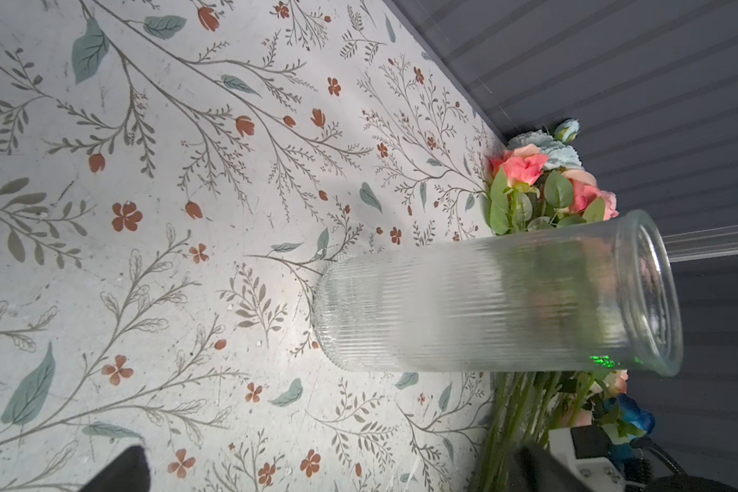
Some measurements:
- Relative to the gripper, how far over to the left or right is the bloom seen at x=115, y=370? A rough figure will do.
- The left/right displacement of the bloom seen at x=115, y=370 relative to the tool tip is 0.11 m left.
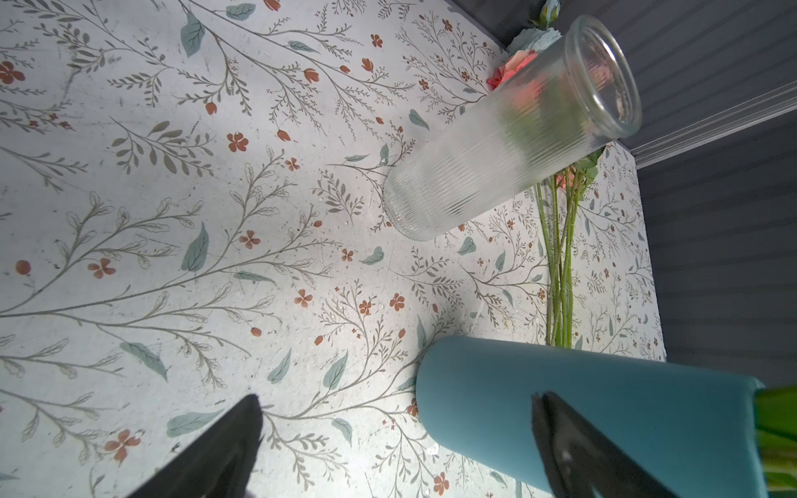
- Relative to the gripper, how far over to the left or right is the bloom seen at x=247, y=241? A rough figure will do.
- The left/right displacement of the bloom seen at x=247, y=241 relative to the tool tip is 0.12 m left.
